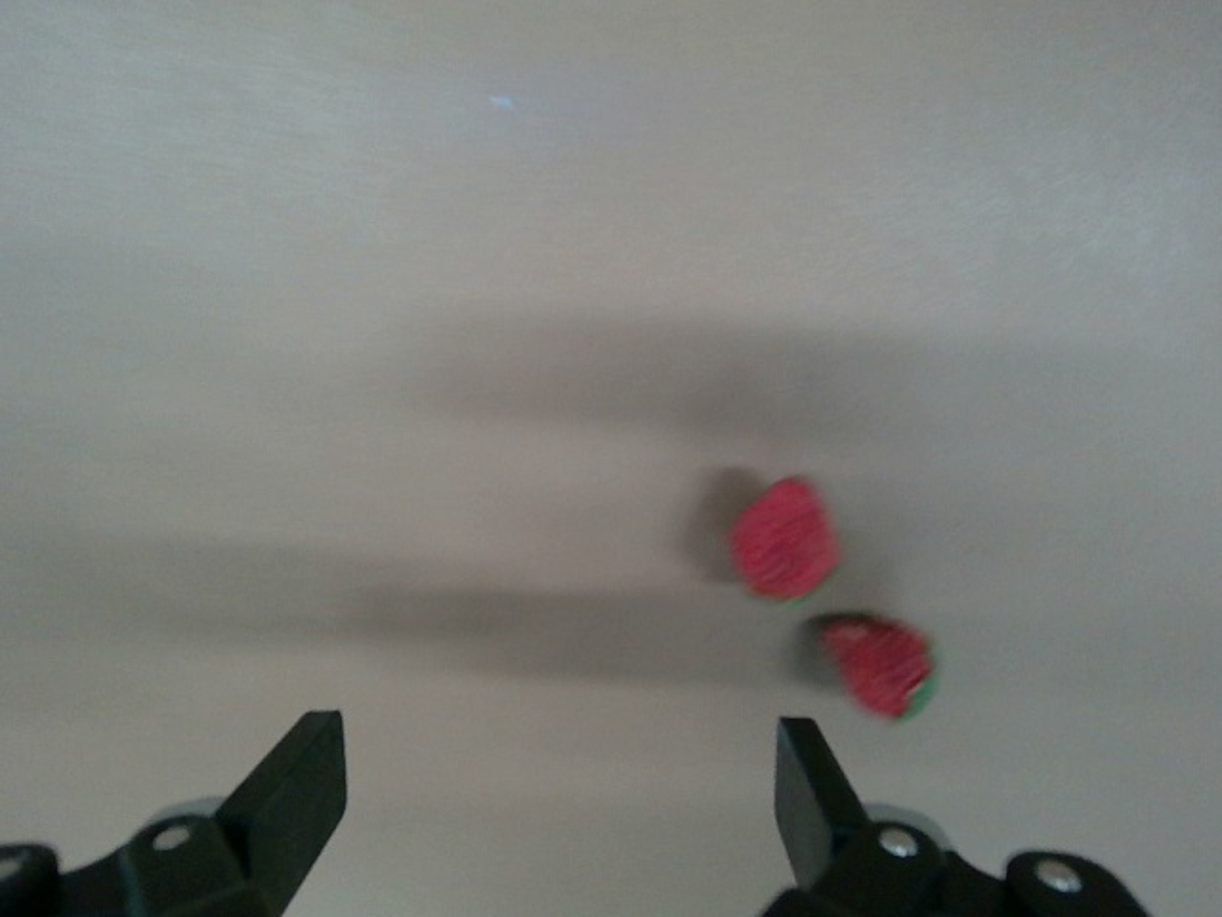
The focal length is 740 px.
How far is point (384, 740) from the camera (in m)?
0.245
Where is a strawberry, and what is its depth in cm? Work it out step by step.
Position in the image: (884, 658)
Endpoints: (830, 653), (932, 678)
Size in the image = sqrt((932 - 830)^2 + (678 - 653)^2) = 105 px
Actual size: about 3.1 cm
Depth = focal length * actual size / size in the image = 740 * 3.1 / 105 = 21.8 cm
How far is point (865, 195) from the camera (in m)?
0.208
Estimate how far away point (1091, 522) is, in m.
0.245
